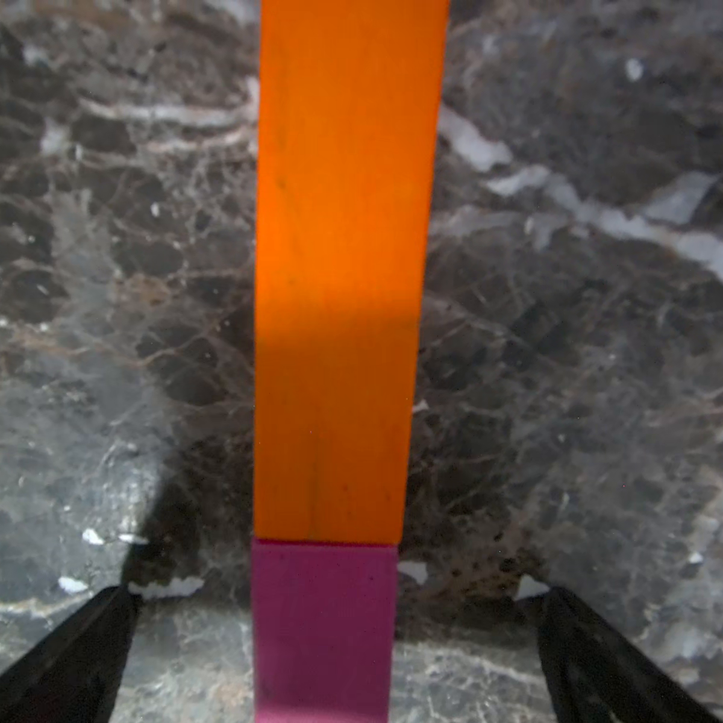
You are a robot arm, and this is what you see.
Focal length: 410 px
Between the pink block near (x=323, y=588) and the top orange bar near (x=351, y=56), the end-of-arm tool is nearest to the pink block.
